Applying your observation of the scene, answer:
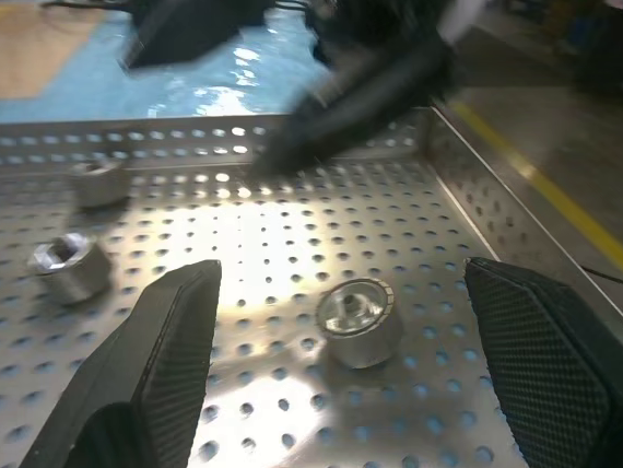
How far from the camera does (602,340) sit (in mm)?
68

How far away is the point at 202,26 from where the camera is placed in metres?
0.169

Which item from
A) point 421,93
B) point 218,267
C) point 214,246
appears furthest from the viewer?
point 214,246

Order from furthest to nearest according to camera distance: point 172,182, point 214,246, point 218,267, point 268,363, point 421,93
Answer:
point 172,182 > point 214,246 > point 268,363 > point 421,93 > point 218,267

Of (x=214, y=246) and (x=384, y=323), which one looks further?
(x=214, y=246)

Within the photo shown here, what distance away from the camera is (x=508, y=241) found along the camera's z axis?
25.1 centimetres

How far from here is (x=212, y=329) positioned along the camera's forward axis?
0.093 meters

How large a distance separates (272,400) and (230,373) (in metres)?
0.024

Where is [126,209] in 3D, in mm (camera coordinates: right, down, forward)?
(-124, -16, 280)

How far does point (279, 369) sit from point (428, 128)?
0.231 m

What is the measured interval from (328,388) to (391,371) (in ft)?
0.099

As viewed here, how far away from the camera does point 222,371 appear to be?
0.190 m

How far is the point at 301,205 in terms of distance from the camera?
28.9 centimetres

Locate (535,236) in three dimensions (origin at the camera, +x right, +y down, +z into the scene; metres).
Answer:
(0.121, 0.002, 0.236)

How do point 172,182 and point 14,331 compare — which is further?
point 172,182

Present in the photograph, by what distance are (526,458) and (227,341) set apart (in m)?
0.148

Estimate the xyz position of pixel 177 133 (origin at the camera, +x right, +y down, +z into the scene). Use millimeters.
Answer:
(-105, -78, 329)

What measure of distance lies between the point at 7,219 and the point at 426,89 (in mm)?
270

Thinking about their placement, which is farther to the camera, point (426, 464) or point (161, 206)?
point (161, 206)

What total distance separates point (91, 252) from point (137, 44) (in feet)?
0.372

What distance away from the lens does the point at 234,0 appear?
0.542ft

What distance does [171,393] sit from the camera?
0.067 m

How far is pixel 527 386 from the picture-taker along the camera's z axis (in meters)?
0.078
